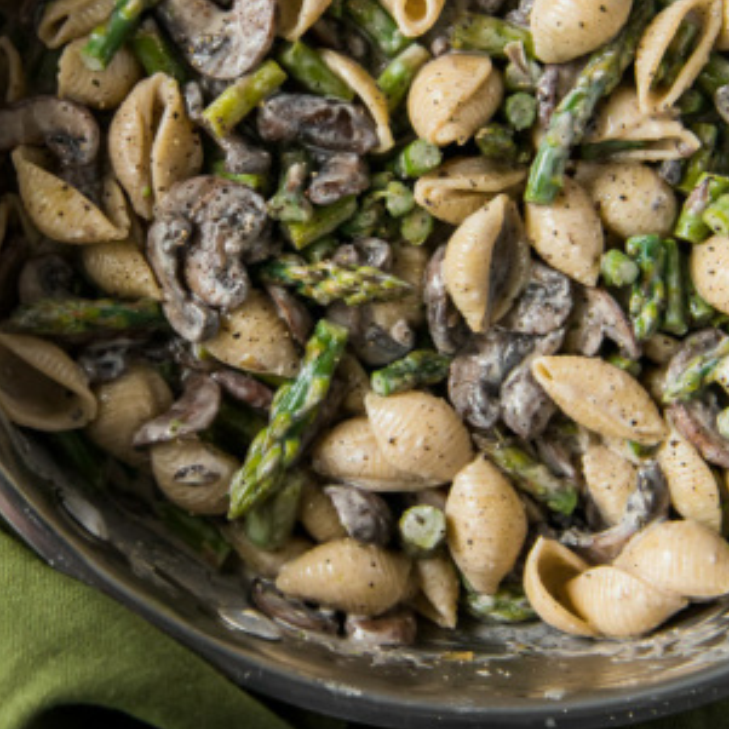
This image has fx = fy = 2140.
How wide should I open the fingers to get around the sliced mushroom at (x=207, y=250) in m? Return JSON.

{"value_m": 0.025}

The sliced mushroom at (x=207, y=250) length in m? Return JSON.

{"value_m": 0.035}

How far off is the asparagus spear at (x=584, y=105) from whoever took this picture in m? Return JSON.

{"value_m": 0.454}

